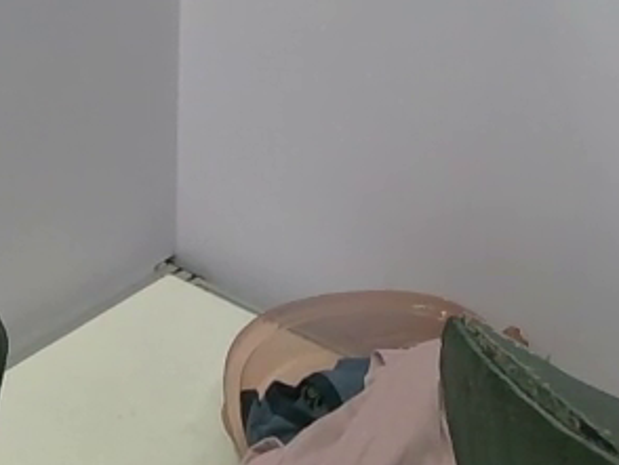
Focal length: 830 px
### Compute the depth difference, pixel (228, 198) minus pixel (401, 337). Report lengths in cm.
15.6

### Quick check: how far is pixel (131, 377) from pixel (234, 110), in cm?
38.1

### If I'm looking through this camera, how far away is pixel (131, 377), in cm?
103.0

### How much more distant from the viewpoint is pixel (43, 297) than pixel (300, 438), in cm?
34.8

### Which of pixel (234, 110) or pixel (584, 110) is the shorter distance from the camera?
pixel (584, 110)

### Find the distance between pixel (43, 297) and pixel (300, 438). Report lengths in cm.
50.1

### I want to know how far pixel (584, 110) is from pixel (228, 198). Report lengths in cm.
51.6

